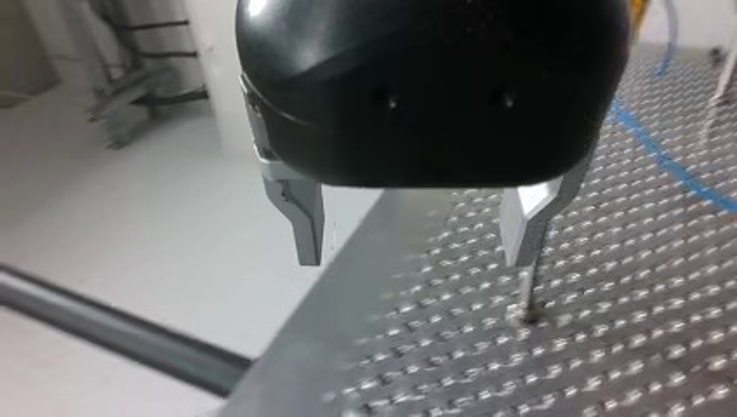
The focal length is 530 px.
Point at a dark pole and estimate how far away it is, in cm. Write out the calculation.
Location: (204, 365)
Opposite edges: (111, 350), (125, 313)
Size in pixels = sqrt((125 - 111)^2 + (350 - 313)^2) = 40 px
True size ≈ 2.6 cm
Depth = focal length * true size / size in pixels = 530 * 2.6 / 40 = 34.5 cm
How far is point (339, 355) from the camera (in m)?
0.303
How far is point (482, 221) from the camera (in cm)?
39.5
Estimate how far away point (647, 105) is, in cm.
53.4
